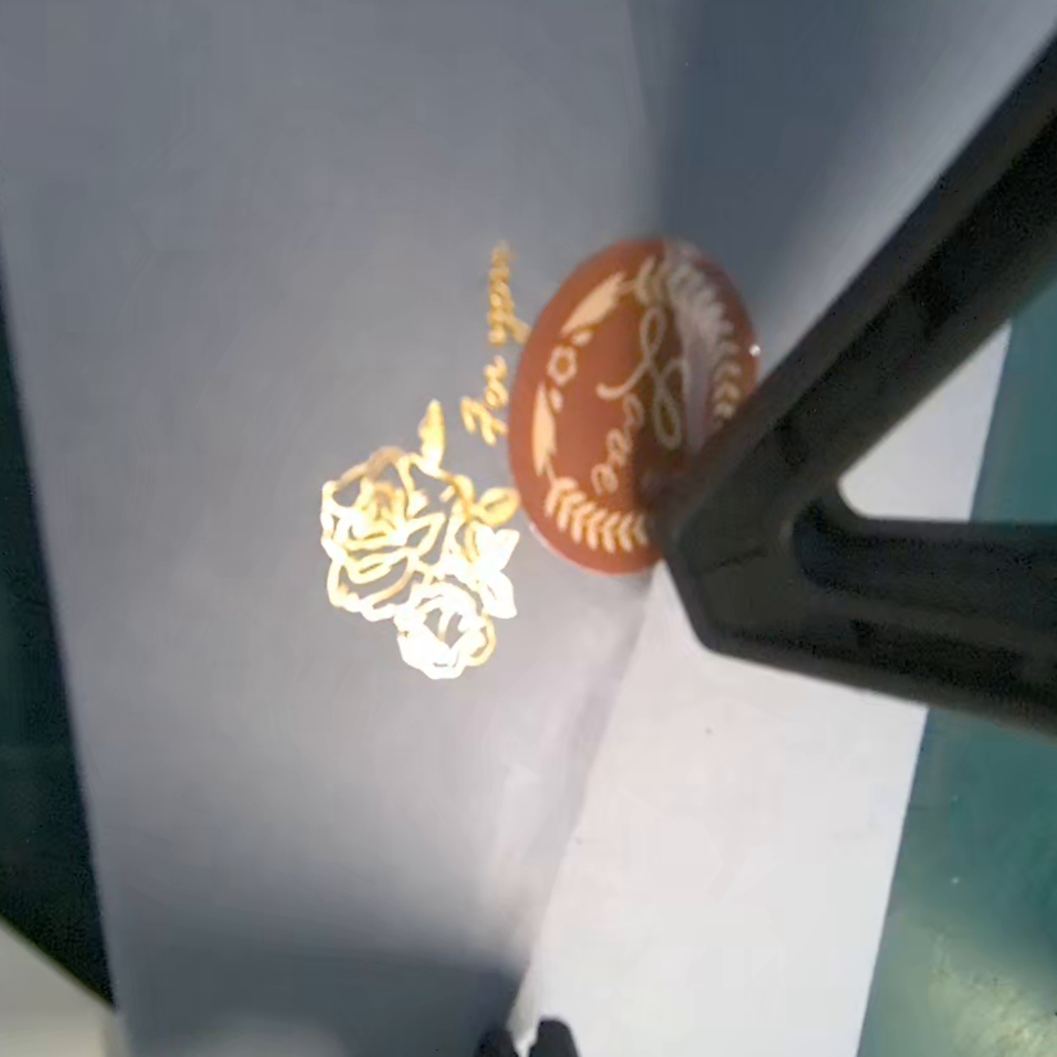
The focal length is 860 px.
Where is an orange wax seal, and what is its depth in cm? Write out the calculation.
Pixel: (637, 370)
Opposite edges: (542, 539), (699, 250)
Size in the image = sqrt((699 - 542)**2 + (539 - 250)**2) = 329 px
True size ~ 3.0 cm
Distance = focal length * true size / size in the image = 860 * 3.0 / 329 = 7.8 cm
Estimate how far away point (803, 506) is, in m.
0.076
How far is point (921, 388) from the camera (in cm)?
6.3
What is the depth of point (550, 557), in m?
0.084
